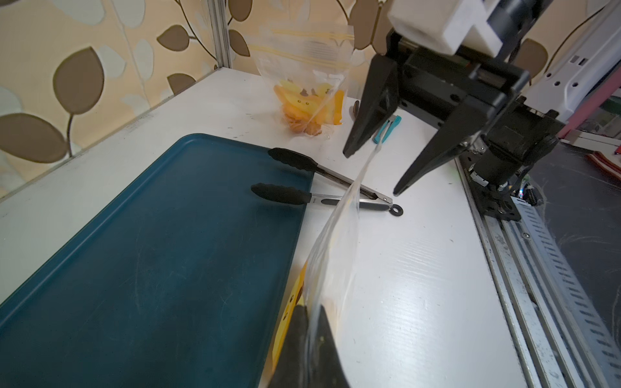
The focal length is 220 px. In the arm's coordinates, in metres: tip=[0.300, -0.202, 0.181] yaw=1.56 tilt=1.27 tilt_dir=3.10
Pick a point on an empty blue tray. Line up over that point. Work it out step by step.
Empty blue tray: at (151, 251)
Going straight down, the gripper lands at: (309, 315)
Error right in the image ≈ -0.186 m
Error up in the image ≈ 0.115 m
Image right, in the arm's axes = (cos(yaw), sin(yaw)) = (cos(1.56), sin(1.56)) = (0.011, 1.000)
Image up, in the arm's axes = (-sin(yaw), cos(yaw)) = (-1.000, 0.011)
Move = error right × image right + error up × image up = -0.186 × (0.011, 1.000) + 0.115 × (-1.000, 0.011) = (-0.117, -0.185) m
Target = tip + move = (0.300, -0.202) + (-0.117, -0.185) = (0.183, -0.387) m
Length of the move = √((-0.117)² + (-0.185)²) = 0.219 m
Lined up already (within 0.02 m)? 0.219 ≥ 0.02, so no
